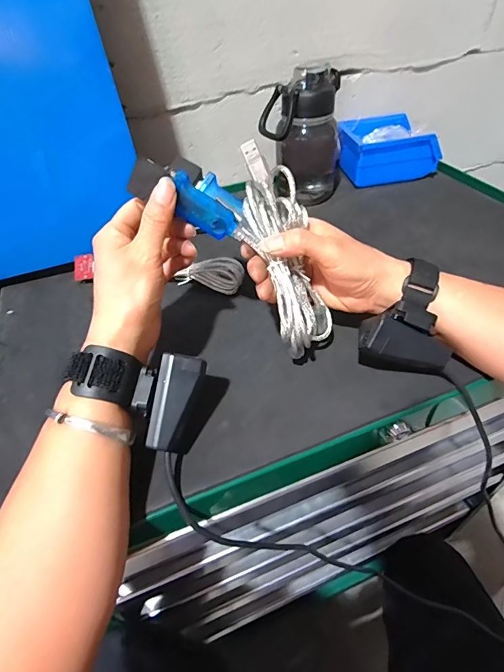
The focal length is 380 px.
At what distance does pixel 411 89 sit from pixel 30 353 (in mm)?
1662

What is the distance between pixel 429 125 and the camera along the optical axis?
1.507 m

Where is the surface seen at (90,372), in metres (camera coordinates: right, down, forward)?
(-0.105, 0.024, 0.246)

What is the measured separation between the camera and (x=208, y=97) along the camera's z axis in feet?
1.762

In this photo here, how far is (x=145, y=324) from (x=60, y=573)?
15.7 centimetres

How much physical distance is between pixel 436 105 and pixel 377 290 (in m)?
1.532

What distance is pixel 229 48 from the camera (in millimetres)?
514

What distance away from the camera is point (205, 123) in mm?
557

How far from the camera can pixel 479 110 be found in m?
1.380

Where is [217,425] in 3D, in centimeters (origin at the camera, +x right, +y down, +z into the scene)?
(-2.9, 7.4, 31.4)

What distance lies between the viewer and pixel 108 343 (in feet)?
0.841

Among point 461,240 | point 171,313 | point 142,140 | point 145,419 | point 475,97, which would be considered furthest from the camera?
point 475,97

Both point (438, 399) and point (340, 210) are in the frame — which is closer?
point (438, 399)

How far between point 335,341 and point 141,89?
427mm

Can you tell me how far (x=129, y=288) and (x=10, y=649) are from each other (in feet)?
0.683

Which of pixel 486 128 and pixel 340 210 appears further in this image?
pixel 486 128

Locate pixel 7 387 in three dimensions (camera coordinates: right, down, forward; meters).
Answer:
(-0.231, 0.048, 0.357)

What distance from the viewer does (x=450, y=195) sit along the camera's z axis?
1.823ft

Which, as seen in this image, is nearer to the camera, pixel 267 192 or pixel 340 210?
pixel 267 192

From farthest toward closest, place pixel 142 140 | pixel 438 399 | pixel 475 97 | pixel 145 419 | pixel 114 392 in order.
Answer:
pixel 475 97, pixel 142 140, pixel 438 399, pixel 145 419, pixel 114 392

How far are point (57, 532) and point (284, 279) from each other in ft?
0.751

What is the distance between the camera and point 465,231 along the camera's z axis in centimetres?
48.7

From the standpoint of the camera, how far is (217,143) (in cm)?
57.7
